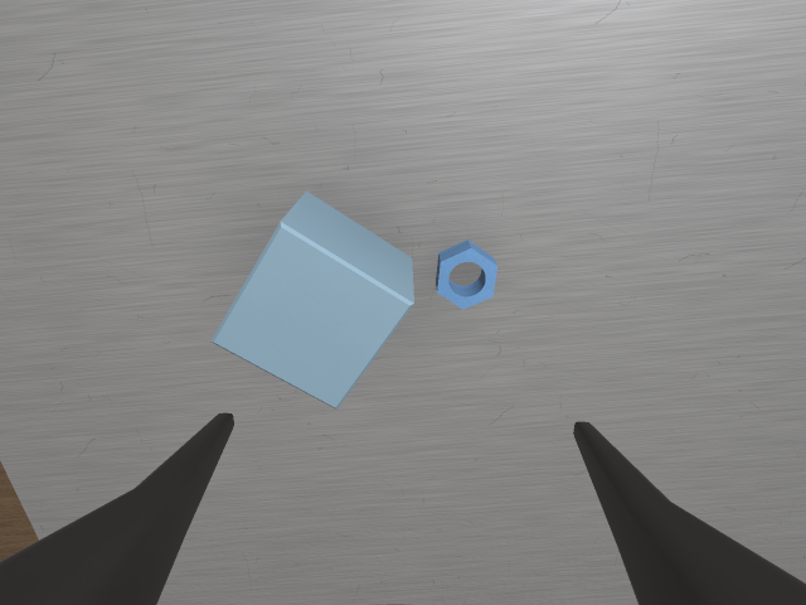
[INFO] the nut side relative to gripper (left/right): Right
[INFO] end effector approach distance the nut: 58 millimetres
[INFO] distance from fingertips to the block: 40 millimetres
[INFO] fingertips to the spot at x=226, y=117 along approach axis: 61 millimetres
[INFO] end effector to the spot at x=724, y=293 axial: 65 millimetres
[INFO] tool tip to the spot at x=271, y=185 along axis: 61 millimetres
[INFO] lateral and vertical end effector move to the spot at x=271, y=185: Left by 45 millimetres / up by 51 millimetres
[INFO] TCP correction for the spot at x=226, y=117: Left by 57 millimetres / up by 72 millimetres
